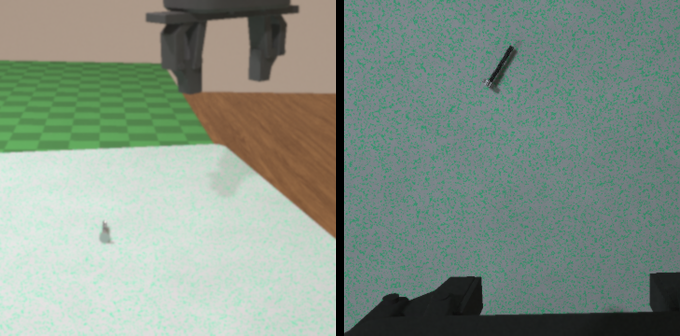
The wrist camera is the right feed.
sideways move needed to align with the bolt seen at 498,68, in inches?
Left 1.9 inches
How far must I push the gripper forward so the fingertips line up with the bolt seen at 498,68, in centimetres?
13.8 centimetres
